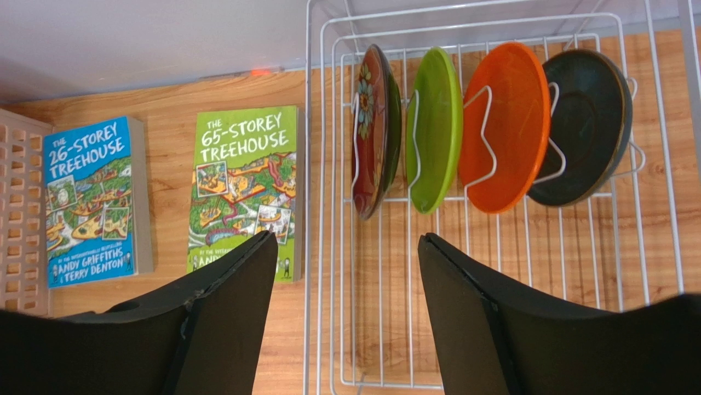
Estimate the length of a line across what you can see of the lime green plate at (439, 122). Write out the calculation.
Actual size ≈ 13.7 cm
Edge pixels: (432, 211), (436, 48)
Apparent size = √((436 − 432)² + (211 − 48)²) = 163 px
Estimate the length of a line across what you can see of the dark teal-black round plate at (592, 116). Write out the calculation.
Actual size ≈ 12.7 cm
Edge pixels: (574, 202), (592, 51)
Apparent size = √((592 − 574)² + (202 − 51)²) = 152 px
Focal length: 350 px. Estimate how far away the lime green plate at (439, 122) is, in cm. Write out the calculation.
Distance from the camera = focal length × actual size / apparent size = 350 × 13.7 / 163 = 29.4 cm
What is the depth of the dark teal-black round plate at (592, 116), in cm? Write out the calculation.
Distance from the camera = focal length × actual size / apparent size = 350 × 12.7 / 152 = 29.2 cm
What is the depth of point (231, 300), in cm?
9.6
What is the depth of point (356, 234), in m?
0.405
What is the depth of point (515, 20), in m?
0.367
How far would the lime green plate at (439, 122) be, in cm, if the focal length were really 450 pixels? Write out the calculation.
Distance from the camera = focal length × actual size / apparent size = 450 × 13.7 / 163 = 37.8 cm
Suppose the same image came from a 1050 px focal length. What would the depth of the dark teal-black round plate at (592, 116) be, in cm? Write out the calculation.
Distance from the camera = focal length × actual size / apparent size = 1050 × 12.7 / 152 = 87.7 cm
